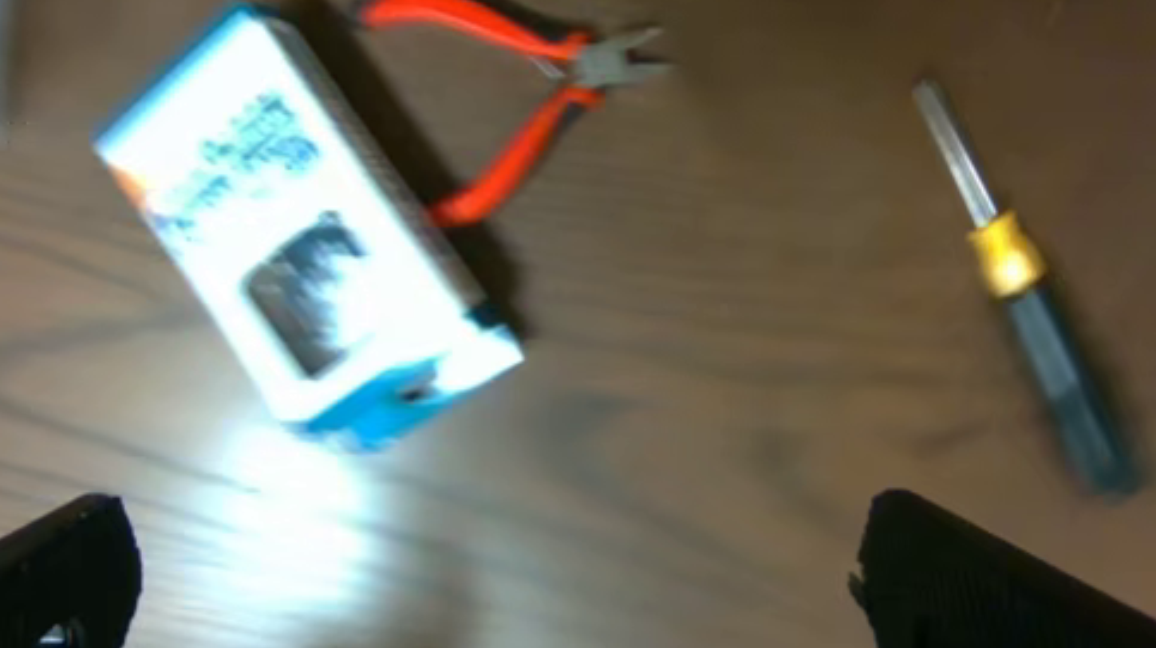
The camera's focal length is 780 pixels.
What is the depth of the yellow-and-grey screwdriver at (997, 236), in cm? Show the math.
True size ≈ 15.1 cm
Opposite edges: (923, 79), (1119, 494)
Apparent size = √((1119 − 923)² + (494 − 79)²) = 459 px
Distance = focal length × true size / apparent size = 780 × 15.1 / 459 = 25.7 cm
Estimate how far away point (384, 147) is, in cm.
27.8
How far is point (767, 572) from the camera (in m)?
0.279
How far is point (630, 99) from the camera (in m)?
0.266
